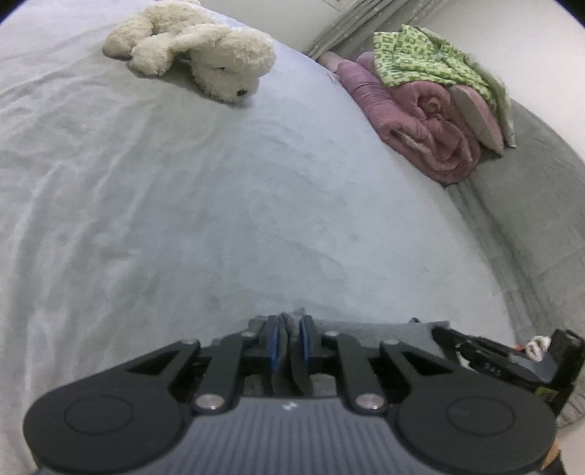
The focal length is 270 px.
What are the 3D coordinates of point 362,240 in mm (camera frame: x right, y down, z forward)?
(93, -18, 339)

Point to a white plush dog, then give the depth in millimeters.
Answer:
[197, 69], 304 millimeters

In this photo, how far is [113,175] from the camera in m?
0.176

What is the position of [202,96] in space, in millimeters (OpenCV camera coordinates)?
(-120, -220, 317)

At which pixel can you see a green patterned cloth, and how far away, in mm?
(428, 62), 715 mm

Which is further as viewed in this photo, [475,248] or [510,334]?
[475,248]

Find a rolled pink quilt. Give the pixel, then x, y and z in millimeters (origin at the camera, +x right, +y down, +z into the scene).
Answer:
(421,124), at (449, -447, 778)

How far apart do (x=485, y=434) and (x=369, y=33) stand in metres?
2.398

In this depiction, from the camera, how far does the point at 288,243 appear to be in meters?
0.253

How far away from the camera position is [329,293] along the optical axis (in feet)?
0.816

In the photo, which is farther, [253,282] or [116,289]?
[253,282]

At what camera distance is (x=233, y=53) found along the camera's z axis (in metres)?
0.284

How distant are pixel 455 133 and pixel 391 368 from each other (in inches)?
41.14

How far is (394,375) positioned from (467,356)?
0.241 m

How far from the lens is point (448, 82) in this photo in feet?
2.239

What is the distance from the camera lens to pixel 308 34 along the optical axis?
1.717 m

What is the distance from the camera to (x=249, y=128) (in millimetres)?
334

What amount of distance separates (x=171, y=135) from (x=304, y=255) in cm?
18.2

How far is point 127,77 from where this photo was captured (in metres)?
0.248

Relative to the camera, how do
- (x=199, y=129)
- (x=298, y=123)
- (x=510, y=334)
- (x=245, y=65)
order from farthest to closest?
(x=510, y=334) → (x=298, y=123) → (x=245, y=65) → (x=199, y=129)

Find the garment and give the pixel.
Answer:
(384, 331)
